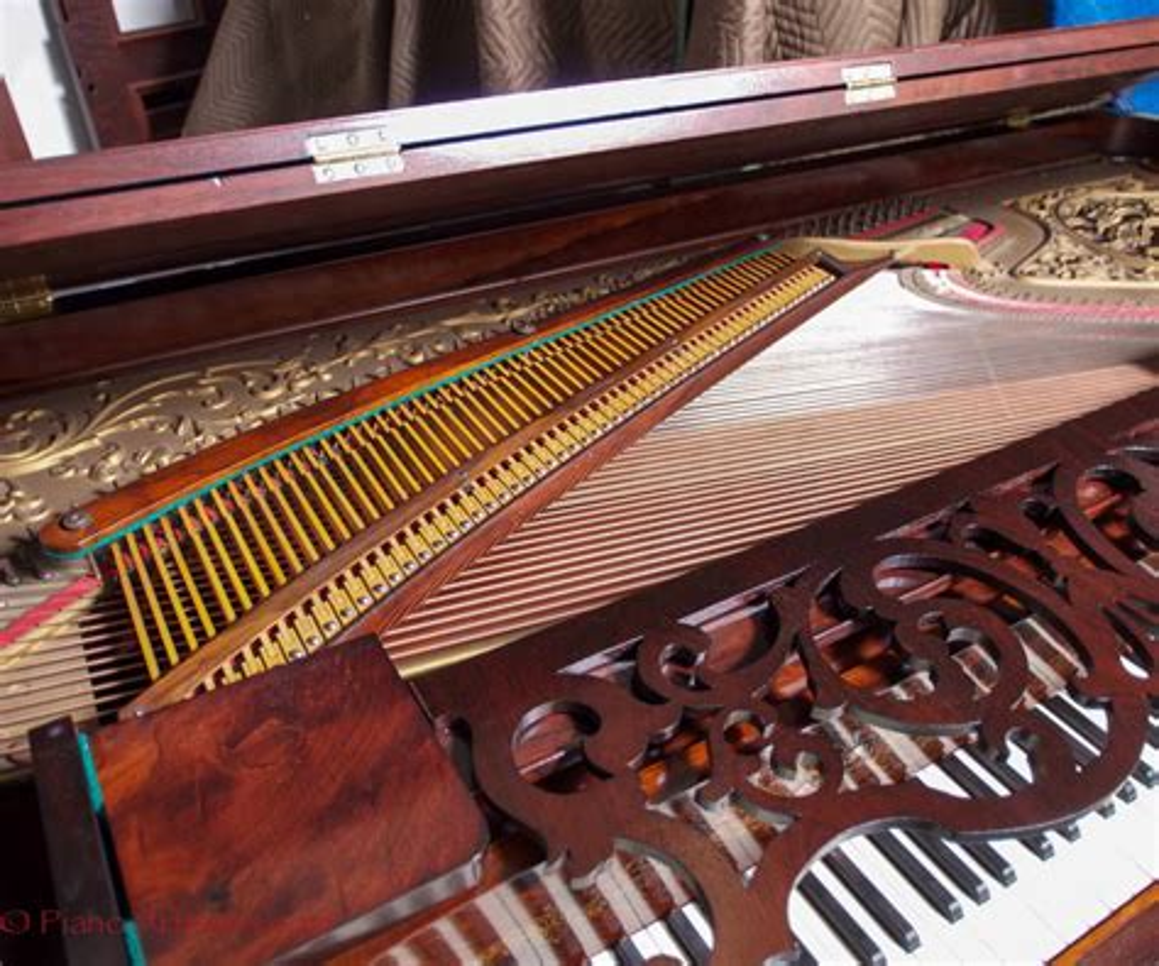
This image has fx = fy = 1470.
distance from the white key at (1011, 923) to the black key at (986, 791)	7 cm
camera-to-white key at (1011, 923) distance	79 cm
